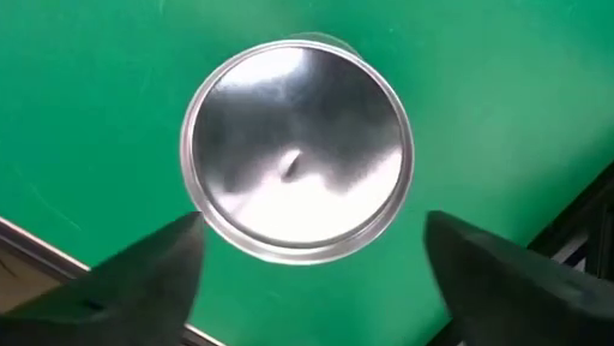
Please find the distance between the short grey-topped can and the gripper's fingertips. Give it in cm. -> Around 3 centimetres
